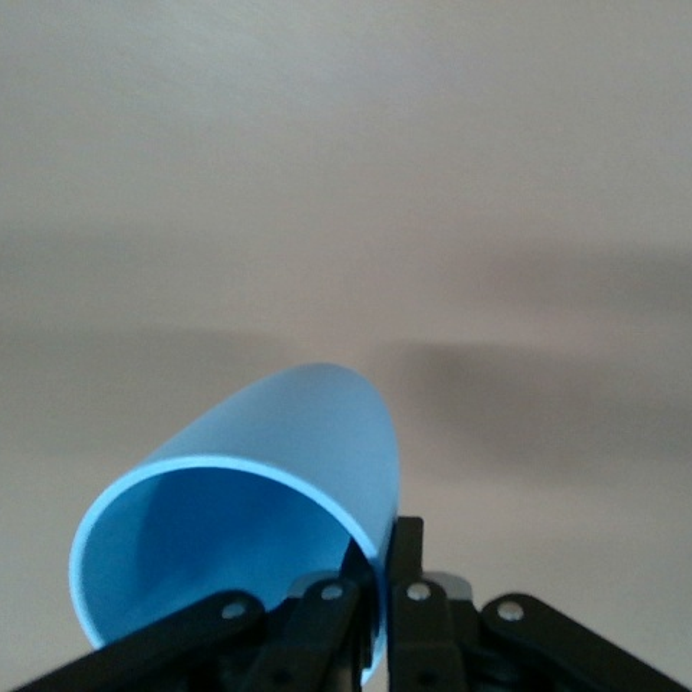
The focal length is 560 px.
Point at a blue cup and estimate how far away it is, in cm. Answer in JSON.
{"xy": [254, 500], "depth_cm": 19.6}
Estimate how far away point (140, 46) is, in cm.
27.4
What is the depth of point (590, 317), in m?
0.306
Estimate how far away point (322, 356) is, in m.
0.324
